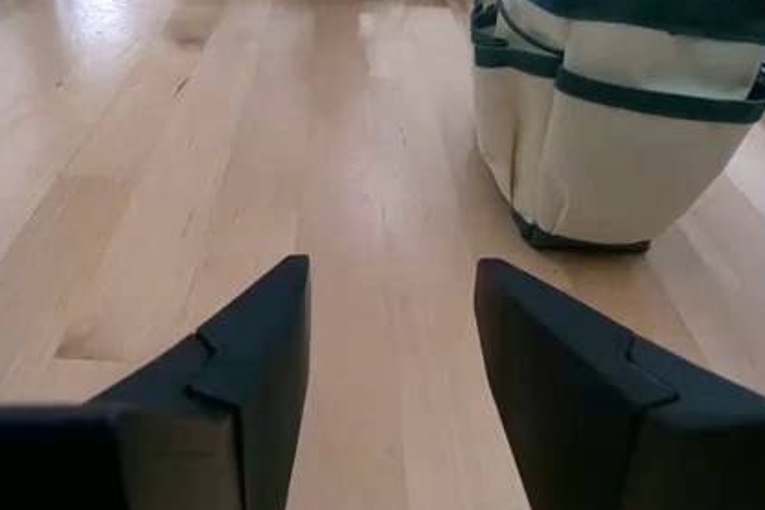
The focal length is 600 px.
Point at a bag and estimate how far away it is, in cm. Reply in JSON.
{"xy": [624, 100], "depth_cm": 24.9}
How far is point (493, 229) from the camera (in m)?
0.34
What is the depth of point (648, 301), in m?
0.29
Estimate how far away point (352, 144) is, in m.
0.40
